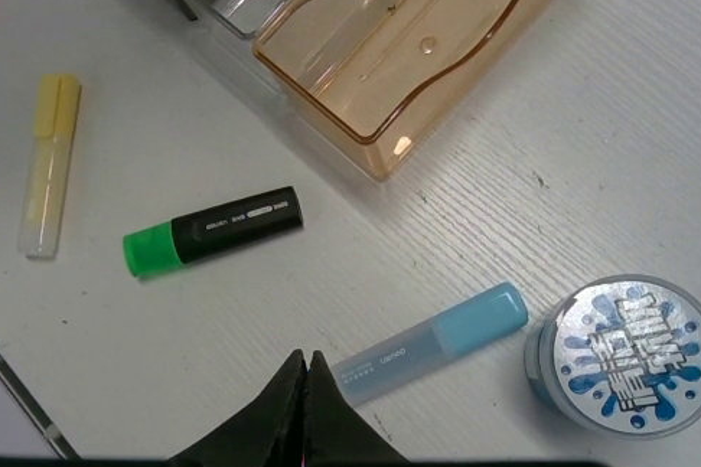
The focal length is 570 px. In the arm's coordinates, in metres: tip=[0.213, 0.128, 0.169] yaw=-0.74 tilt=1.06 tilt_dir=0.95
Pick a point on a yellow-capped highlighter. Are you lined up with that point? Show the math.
Yellow-capped highlighter: pixel (59, 90)
Going straight down, the gripper lands at: (376, 377)
Error right in the picture ~ -0.199 m
Error up in the picture ~ 0.177 m
Picture right, in the arm's axes = (cos(yaw), sin(yaw)) = (cos(-0.74), sin(-0.74)) = (0.738, -0.674)
Picture up, in the arm's axes = (-sin(yaw), cos(yaw)) = (0.674, 0.738)
Move = error right * picture right + error up * picture up = -0.199 * (0.738, -0.674) + 0.177 * (0.674, 0.738) = (-0.028, 0.265) m
Goal = tip + move = (0.213, 0.128) + (-0.028, 0.265) = (0.185, 0.393) m
Length of the move = sqrt((-0.028)**2 + 0.265**2) = 0.266 m
Lined up (within 0.02 m)? 0.266 >= 0.02, so no
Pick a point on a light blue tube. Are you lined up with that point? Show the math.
Light blue tube: pixel (495, 313)
Going straight down, the gripper lands at: (376, 377)
Error right in the picture ~ 0.059 m
Error up in the picture ~ 0.031 m
Picture right, in the arm's axes = (cos(yaw), sin(yaw)) = (cos(-0.74), sin(-0.74)) = (0.738, -0.674)
Picture up, in the arm's axes = (-sin(yaw), cos(yaw)) = (0.674, 0.738)
Move = error right * picture right + error up * picture up = 0.059 * (0.738, -0.674) + 0.031 * (0.674, 0.738) = (0.064, -0.017) m
Goal = tip + move = (0.213, 0.128) + (0.064, -0.017) = (0.277, 0.111) m
Length of the move = sqrt(0.064**2 + (-0.017)**2) = 0.066 m
Lined up (within 0.02 m)? 0.066 >= 0.02, so no
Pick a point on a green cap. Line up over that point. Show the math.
Green cap: pixel (149, 248)
Going straight down, the gripper lands at: (376, 377)
Error right in the picture ~ -0.130 m
Error up in the picture ~ 0.071 m
Picture right, in the arm's axes = (cos(yaw), sin(yaw)) = (cos(-0.74), sin(-0.74)) = (0.738, -0.674)
Picture up, in the arm's axes = (-sin(yaw), cos(yaw)) = (0.674, 0.738)
Move = error right * picture right + error up * picture up = -0.130 * (0.738, -0.674) + 0.071 * (0.674, 0.738) = (-0.048, 0.140) m
Goal = tip + move = (0.213, 0.128) + (-0.048, 0.140) = (0.165, 0.268) m
Length of the move = sqrt((-0.048)**2 + 0.140**2) = 0.148 m
Already lined up (within 0.02 m)? 0.148 >= 0.02, so no
